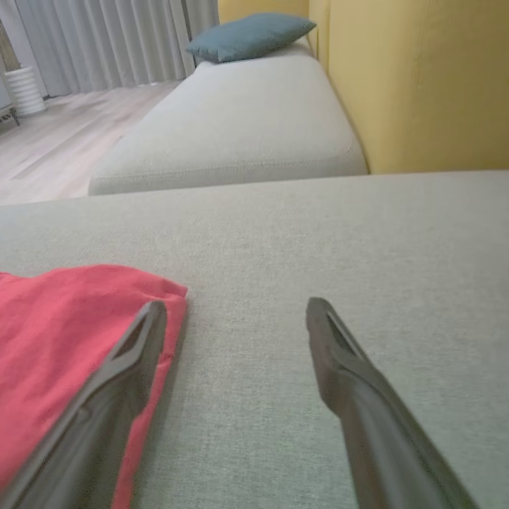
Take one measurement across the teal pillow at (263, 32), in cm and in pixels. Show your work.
Actual size ≈ 52.8 cm
Opposite edges: (193, 55), (307, 19)
Size in pixels = √((307 − 193)² + (55 − 19)²) = 120 px
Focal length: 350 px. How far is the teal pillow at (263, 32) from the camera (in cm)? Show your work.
Distance = focal length × actual size / size in pixels = 350 × 52.8 / 120 = 154.0 cm
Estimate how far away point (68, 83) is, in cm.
359.5
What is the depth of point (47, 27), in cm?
328.9
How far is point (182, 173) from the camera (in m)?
0.652
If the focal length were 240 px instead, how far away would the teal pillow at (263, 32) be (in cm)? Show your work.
Distance = focal length × actual size / size in pixels = 240 × 52.8 / 120 = 105.6 cm
